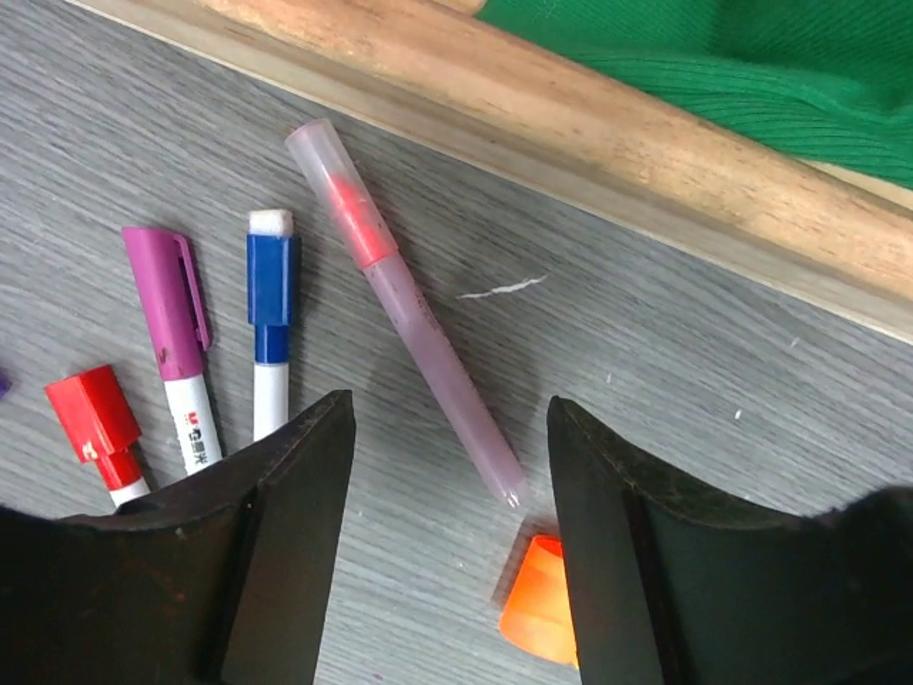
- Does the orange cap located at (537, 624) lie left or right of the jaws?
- right
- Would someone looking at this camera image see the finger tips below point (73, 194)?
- yes
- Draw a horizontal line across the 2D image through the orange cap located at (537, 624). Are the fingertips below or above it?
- above
